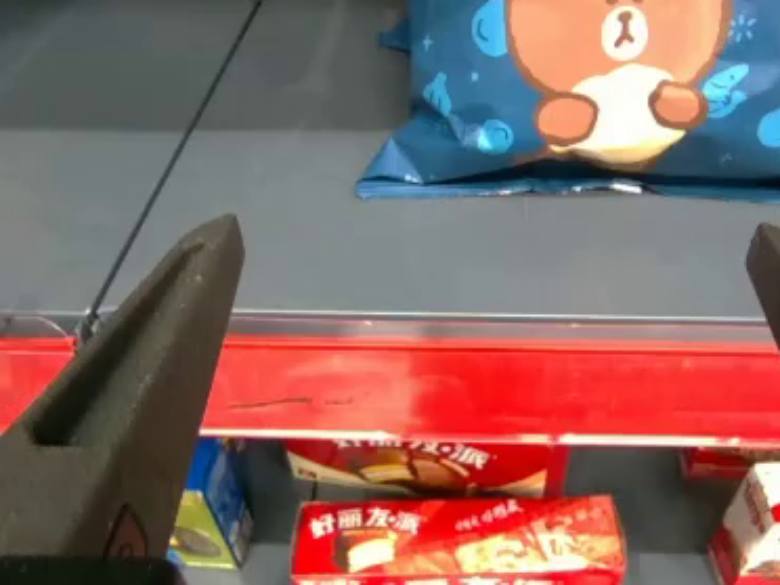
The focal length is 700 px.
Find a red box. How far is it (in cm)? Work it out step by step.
Position in the image: (470, 558)
Edges: (292, 560), (625, 560)
Apparent size = 625 - 292 = 333 px
True size ≈ 24.3 cm
Depth = focal length · true size / apparent size = 700 · 24.3 / 333 = 51.1 cm
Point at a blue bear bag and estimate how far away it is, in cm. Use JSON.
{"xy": [607, 30], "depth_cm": 27.9}
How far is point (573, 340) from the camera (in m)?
0.26
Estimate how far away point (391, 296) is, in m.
0.27
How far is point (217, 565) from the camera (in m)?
0.58
